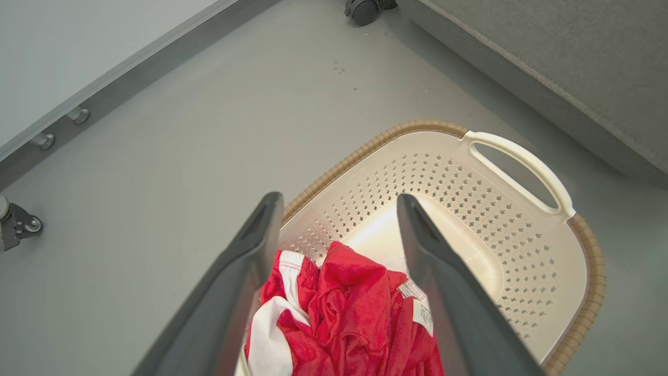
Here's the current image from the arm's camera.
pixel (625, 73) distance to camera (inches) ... 10
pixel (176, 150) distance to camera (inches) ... 20
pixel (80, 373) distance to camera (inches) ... 16
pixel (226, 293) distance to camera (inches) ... 3
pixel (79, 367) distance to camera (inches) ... 16
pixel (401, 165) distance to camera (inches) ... 14
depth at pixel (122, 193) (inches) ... 20
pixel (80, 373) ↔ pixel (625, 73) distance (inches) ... 30
